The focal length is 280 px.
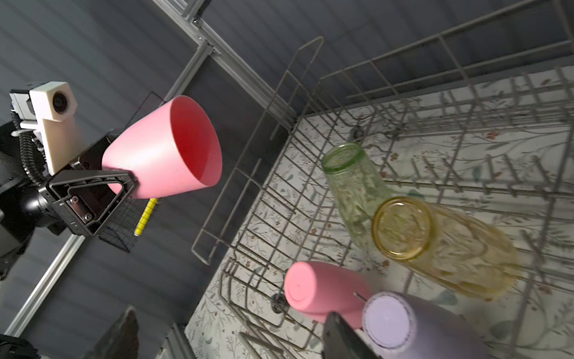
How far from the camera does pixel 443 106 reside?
55.5 cm

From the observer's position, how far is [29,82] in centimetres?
55.9

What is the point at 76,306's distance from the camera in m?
0.65

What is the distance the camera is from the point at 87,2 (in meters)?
0.62

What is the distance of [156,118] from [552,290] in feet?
1.43

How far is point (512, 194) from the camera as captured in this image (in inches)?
16.80

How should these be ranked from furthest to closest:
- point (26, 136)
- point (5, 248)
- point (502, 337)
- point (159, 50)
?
1. point (159, 50)
2. point (502, 337)
3. point (5, 248)
4. point (26, 136)

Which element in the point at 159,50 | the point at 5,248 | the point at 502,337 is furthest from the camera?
the point at 159,50

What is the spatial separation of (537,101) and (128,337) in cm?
57.5

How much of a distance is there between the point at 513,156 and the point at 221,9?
67.9 centimetres

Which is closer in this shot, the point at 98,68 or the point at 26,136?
the point at 26,136

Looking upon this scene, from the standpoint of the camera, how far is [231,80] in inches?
34.91

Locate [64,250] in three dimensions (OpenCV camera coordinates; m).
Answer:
(-0.561, 0.171, 0.616)

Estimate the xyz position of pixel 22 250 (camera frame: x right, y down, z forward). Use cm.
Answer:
(-33.1, 8.5, 29.5)

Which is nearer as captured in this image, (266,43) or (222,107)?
(266,43)

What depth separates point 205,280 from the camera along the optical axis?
0.87m

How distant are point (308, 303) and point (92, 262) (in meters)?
0.62

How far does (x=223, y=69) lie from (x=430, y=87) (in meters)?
0.56

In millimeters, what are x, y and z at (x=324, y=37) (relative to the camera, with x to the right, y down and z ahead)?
(79, -308, 661)

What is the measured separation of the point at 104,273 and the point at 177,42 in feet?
2.14

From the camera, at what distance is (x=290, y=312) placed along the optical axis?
563mm

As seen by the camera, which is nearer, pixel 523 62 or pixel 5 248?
pixel 5 248

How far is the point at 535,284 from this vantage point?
37.2 cm
